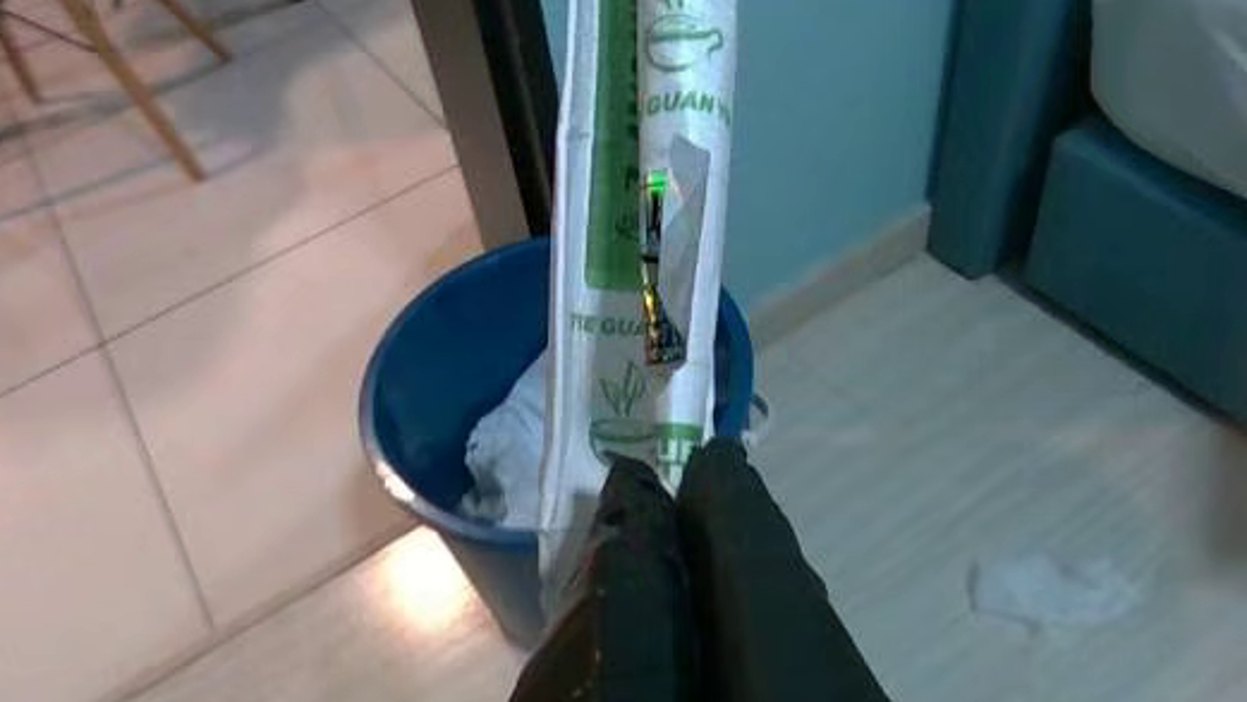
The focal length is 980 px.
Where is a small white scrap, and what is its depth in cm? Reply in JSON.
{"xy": [1054, 585], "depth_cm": 83.0}
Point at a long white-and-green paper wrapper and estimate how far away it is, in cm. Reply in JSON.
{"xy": [645, 156], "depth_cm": 12.3}
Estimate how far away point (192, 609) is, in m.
0.965
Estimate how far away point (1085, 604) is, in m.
0.812
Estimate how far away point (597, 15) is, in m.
0.136
